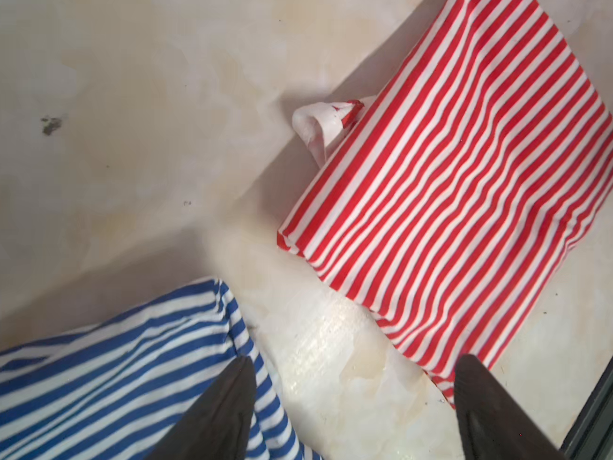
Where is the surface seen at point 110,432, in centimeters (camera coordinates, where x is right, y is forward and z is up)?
(-8.7, 16.6, -8.5)

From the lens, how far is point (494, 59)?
176 millimetres

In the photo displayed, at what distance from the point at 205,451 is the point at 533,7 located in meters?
0.259

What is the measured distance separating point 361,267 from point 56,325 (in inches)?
5.68

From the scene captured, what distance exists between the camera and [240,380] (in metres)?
0.093

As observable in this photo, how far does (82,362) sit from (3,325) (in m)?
0.038

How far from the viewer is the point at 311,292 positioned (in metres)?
0.189

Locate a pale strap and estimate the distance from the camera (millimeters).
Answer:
[315, 124], 166 millimeters

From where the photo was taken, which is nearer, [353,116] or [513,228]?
[353,116]

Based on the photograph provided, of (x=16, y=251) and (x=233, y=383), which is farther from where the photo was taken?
(x=16, y=251)

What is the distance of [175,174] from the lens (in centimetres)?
16.3

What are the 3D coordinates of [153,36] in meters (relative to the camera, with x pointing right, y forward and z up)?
(-0.070, 0.151, 0.085)

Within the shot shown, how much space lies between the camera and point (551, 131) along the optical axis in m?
0.188

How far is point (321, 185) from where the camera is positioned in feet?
0.509

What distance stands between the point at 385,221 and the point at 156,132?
122 mm

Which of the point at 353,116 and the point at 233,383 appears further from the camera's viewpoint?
the point at 353,116

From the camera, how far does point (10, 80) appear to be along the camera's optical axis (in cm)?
14.4

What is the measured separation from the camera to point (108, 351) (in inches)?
6.08
